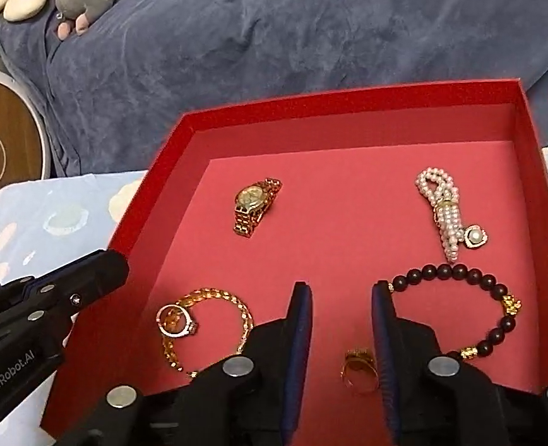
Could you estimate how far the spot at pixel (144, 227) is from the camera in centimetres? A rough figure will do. 25
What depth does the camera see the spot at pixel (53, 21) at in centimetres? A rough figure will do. 92
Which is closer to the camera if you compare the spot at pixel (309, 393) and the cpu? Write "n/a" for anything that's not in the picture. n/a
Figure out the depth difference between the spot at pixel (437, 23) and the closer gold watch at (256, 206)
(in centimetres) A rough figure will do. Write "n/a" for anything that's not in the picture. 28
